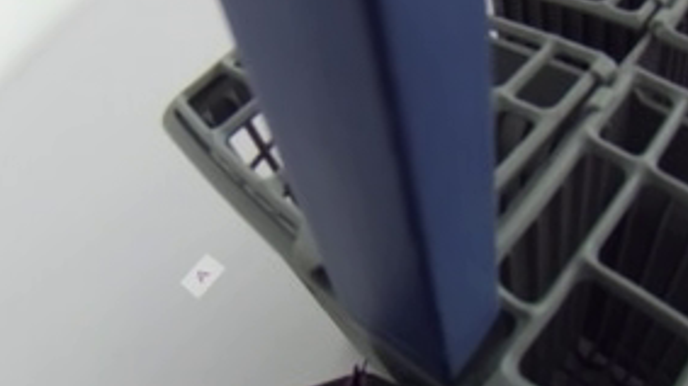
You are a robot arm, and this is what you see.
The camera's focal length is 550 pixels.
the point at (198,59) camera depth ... 35.2 centimeters
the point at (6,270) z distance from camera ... 29.0 centimeters
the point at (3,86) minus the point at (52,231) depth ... 16.5 centimeters
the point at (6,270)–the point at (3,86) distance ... 26.1 centimeters
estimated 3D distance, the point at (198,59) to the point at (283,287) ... 19.6 centimeters
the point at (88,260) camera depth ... 27.0 centimeters
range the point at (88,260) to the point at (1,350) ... 7.5 centimeters
